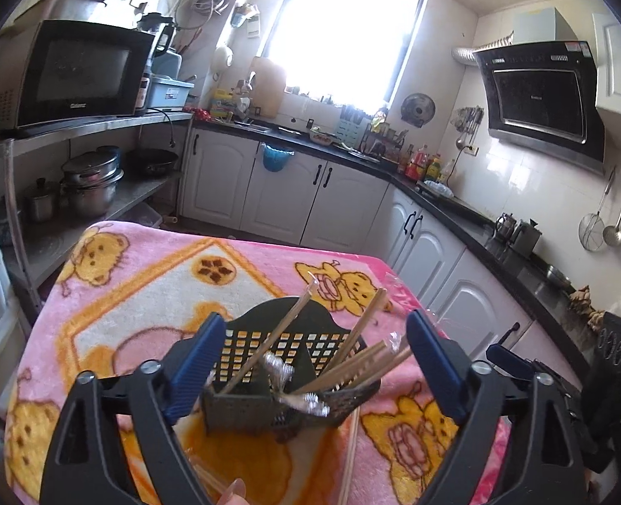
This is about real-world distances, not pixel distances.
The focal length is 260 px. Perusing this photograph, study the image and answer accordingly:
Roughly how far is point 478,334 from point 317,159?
121.0 centimetres

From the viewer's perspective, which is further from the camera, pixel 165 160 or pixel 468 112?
pixel 468 112

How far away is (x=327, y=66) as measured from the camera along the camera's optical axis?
1656mm

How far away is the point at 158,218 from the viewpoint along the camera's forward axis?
1109 mm

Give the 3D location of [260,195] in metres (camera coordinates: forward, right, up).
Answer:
(1.501, -0.304, 0.347)

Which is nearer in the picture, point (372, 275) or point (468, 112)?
point (372, 275)

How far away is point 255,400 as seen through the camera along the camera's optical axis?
0.624 ft

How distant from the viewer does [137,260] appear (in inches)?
16.40

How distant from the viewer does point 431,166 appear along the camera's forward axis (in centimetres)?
170.4

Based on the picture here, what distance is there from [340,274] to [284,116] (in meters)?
1.63

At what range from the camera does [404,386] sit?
358 mm

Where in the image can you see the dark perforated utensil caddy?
(295,383)

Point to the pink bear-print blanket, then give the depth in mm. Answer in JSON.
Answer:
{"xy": [147, 277], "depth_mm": 394}

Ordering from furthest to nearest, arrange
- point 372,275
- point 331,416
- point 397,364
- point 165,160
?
point 165,160
point 372,275
point 331,416
point 397,364

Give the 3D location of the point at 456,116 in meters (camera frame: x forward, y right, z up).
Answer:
(1.661, 1.221, 1.134)

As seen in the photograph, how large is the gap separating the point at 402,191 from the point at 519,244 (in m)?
0.71

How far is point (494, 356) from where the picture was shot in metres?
0.15

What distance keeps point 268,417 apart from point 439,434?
11.08 inches

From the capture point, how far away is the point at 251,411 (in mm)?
204
